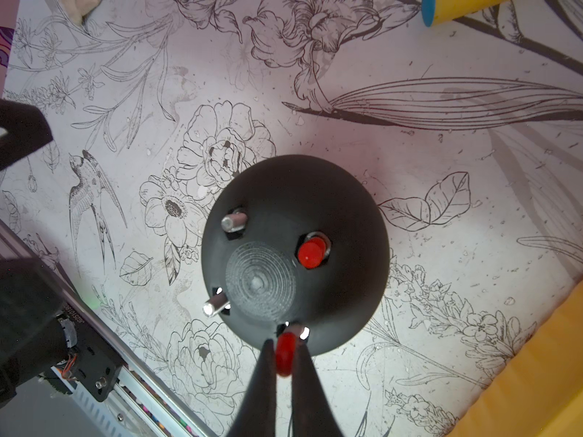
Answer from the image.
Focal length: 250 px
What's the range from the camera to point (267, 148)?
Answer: approximately 22.7cm
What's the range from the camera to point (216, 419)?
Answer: approximately 28.0cm
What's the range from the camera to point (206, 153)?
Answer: approximately 24.6cm
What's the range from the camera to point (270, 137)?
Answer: approximately 22.5cm
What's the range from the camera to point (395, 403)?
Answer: approximately 22.0cm
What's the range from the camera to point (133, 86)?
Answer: approximately 26.2cm
